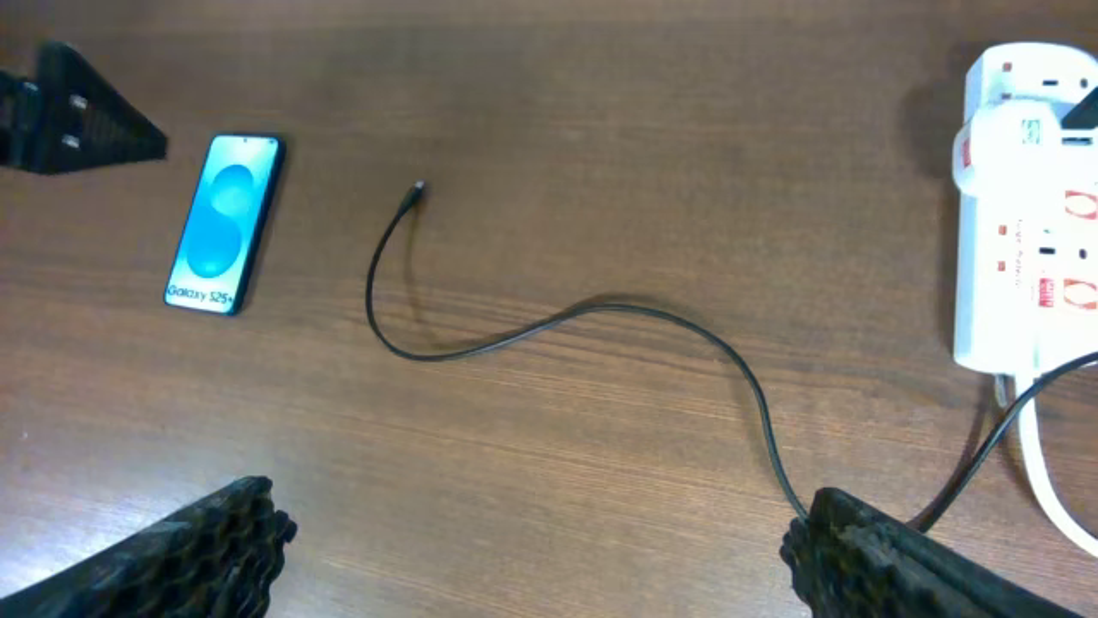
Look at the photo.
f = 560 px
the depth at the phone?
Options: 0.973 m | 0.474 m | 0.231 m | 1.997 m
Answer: 0.474 m
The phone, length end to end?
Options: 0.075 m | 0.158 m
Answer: 0.158 m
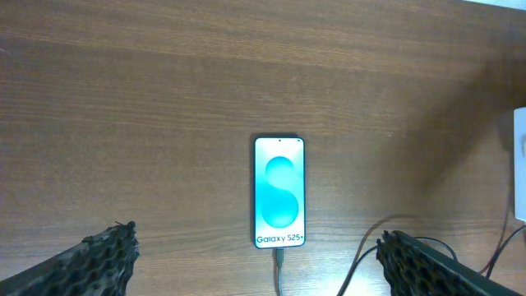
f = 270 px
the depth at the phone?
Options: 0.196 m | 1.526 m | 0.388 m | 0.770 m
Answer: 0.388 m
